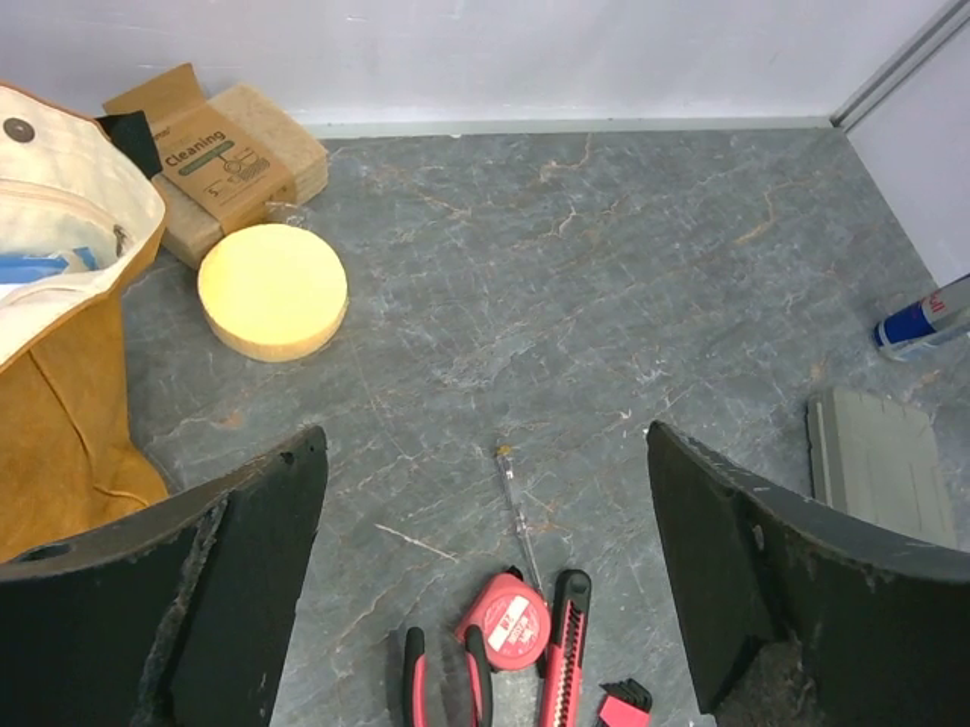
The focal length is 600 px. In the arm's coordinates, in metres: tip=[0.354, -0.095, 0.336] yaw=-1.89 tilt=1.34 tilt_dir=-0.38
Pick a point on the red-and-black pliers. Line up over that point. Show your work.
Red-and-black pliers: at (479, 673)
Where the gripper would land: (374, 585)
Gap right in the picture ≈ 0.070 m
Gap up in the picture ≈ -0.057 m
Picture right, in the arm's axes = (cos(yaw), sin(yaw)) = (cos(-1.89), sin(-1.89)) = (-0.314, -0.949)
Picture up, in the arm's axes = (-sin(yaw), cos(yaw)) = (0.949, -0.314)
Move = gap right × picture right + gap up × picture up = 0.070 × (-0.314, -0.949) + (-0.057) × (0.949, -0.314) = (-0.076, -0.049) m
New position = tip + move = (0.354, -0.095) + (-0.076, -0.049) = (0.278, -0.144) m
Distance to move = √((-0.076)² + (-0.049)²) = 0.090 m
Already lined up (within 0.02 m)? 0.090 ≥ 0.02, so no
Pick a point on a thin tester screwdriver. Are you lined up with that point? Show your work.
Thin tester screwdriver: at (503, 450)
Where the gripper would land: (374, 585)
Gap right in the picture ≈ 0.094 m
Gap up in the picture ≈ 0.107 m
Picture right, in the arm's axes = (cos(yaw), sin(yaw)) = (cos(-1.89), sin(-1.89)) = (-0.314, -0.949)
Picture up, in the arm's axes = (-sin(yaw), cos(yaw)) = (0.949, -0.314)
Move = gap right × picture right + gap up × picture up = 0.094 × (-0.314, -0.949) + 0.107 × (0.949, -0.314) = (0.072, -0.123) m
New position = tip + move = (0.354, -0.095) + (0.072, -0.123) = (0.426, -0.218) m
Distance to move = √(0.072² + (-0.123)²) = 0.143 m
Lined up (within 0.02 m)? 0.143 ≥ 0.02, so no
